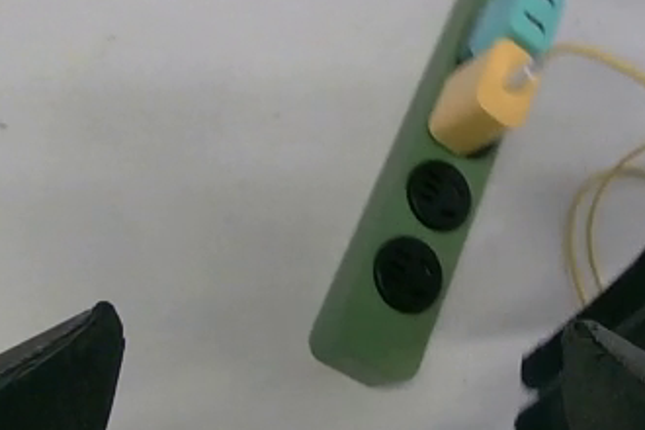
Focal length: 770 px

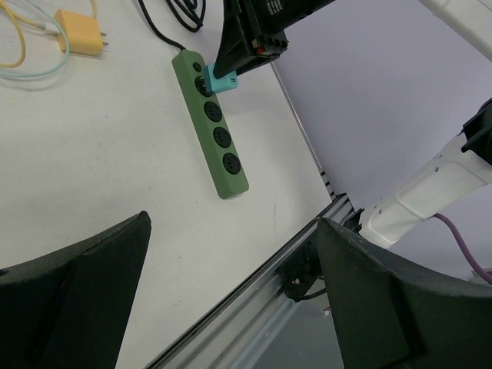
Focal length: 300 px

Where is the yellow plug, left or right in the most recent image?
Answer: Left
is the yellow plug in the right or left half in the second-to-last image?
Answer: Right
